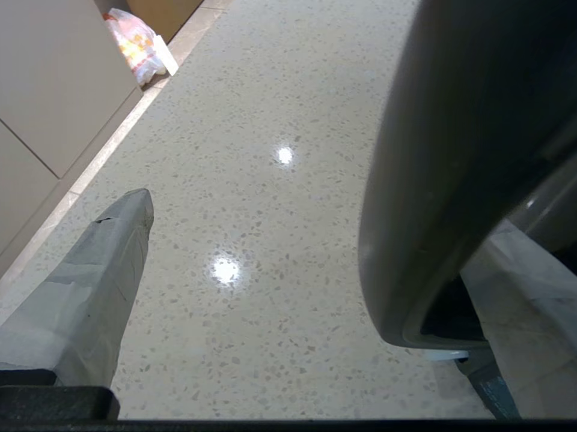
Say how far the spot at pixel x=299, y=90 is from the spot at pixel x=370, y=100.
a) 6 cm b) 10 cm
a)
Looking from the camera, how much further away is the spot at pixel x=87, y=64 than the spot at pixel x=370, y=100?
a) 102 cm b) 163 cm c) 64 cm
a)
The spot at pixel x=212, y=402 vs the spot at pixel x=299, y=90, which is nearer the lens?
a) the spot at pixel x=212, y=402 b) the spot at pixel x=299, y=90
a)
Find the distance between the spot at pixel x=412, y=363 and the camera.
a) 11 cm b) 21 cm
b)
